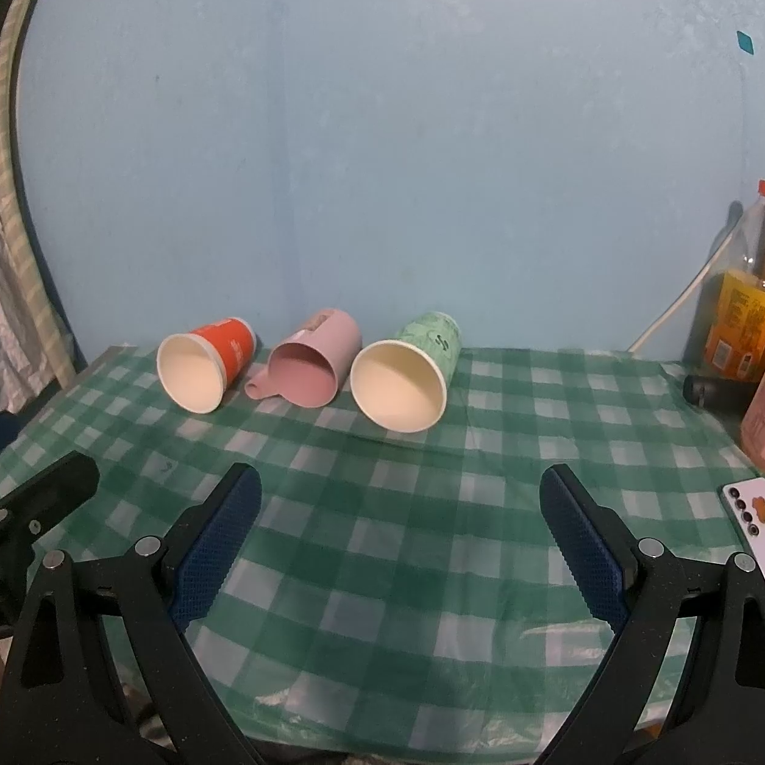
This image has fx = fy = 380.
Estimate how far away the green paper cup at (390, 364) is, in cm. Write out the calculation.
Actual size ≈ 8.2 cm
Endpoints: (357, 356), (451, 380)
Size in the image = √((451 − 357)² + (380 − 356)²) = 97 px
Depth = focal length × actual size / size in the image = 380 × 8.2 / 97 = 32.1 cm
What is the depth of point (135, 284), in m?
0.45
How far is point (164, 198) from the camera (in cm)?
37.9
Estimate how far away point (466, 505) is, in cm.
26.6
